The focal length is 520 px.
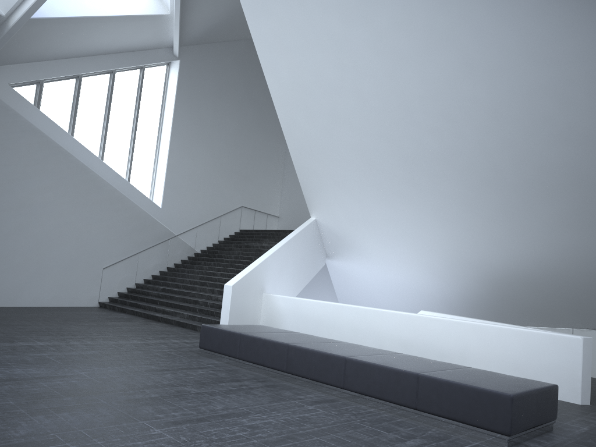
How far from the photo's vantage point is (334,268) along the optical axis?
782 inches

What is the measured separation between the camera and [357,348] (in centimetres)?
827

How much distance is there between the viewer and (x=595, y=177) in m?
9.15

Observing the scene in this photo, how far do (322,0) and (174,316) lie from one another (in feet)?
30.1

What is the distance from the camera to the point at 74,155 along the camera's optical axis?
16.2 metres

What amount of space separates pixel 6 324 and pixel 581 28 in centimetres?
1203

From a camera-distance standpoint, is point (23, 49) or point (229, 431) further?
point (23, 49)

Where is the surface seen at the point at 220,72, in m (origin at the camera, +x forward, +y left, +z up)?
(22.38, 3.37, 6.55)

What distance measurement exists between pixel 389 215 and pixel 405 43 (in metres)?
5.69

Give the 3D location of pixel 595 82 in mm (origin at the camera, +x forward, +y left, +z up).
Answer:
(7963, -4593, 2169)

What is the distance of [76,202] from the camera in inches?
641

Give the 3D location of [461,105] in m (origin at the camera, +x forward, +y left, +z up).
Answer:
(10.07, -3.19, 2.31)

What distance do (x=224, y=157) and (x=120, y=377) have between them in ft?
54.3

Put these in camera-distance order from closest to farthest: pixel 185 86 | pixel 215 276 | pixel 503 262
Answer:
pixel 503 262
pixel 215 276
pixel 185 86

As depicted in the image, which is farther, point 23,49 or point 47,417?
point 23,49

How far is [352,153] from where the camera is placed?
13738 mm

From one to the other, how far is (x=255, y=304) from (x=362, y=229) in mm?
4478

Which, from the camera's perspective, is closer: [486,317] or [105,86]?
[486,317]

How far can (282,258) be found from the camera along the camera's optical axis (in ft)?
50.4

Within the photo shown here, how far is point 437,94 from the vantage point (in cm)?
1030

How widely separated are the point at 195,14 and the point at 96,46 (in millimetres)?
3795

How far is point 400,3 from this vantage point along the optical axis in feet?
30.8

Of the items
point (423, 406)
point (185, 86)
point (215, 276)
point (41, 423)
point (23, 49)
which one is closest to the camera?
point (41, 423)
